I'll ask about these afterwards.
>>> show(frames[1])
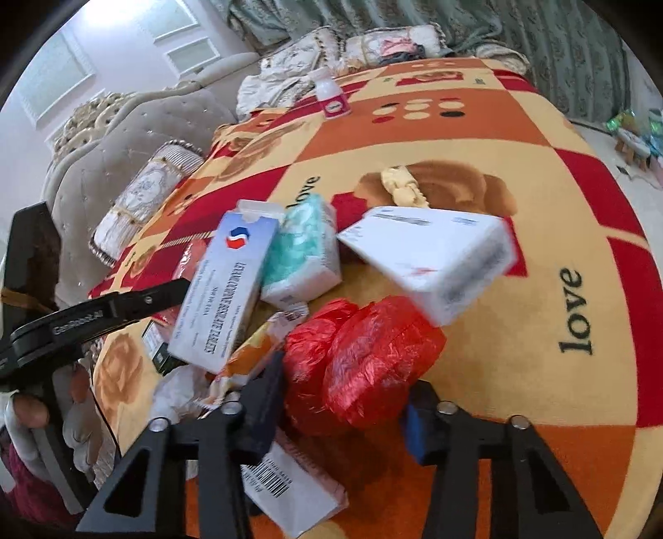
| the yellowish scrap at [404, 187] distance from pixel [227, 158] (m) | 0.724 |
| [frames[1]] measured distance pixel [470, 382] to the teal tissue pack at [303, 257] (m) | 0.120 |
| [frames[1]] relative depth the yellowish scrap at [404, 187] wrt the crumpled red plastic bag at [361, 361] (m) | 0.093 |
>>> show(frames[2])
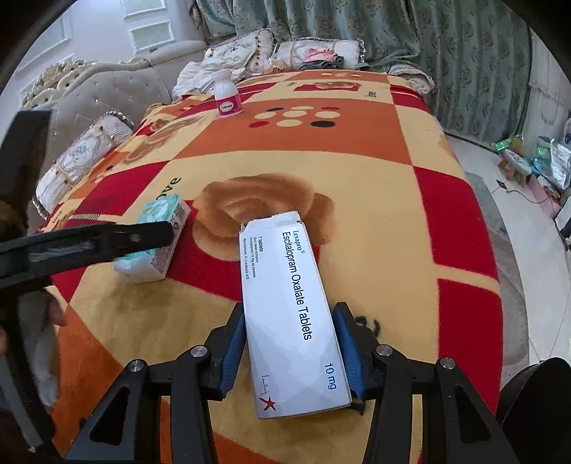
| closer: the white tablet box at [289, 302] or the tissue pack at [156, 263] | white tablet box |
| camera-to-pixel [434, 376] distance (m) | 0.059 |
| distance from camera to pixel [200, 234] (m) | 0.175 |
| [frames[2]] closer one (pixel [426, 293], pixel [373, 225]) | pixel [426, 293] |
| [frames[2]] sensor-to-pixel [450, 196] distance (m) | 0.160 |
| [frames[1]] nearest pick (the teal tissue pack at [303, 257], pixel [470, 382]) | pixel [470, 382] |
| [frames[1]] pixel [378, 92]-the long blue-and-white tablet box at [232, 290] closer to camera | long blue-and-white tablet box at [232, 290] |
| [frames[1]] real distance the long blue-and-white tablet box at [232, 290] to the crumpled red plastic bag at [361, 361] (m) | 0.100 |
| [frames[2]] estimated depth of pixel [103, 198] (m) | 0.275 |
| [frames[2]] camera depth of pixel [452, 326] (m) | 0.100 |
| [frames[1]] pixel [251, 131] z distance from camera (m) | 0.767 |
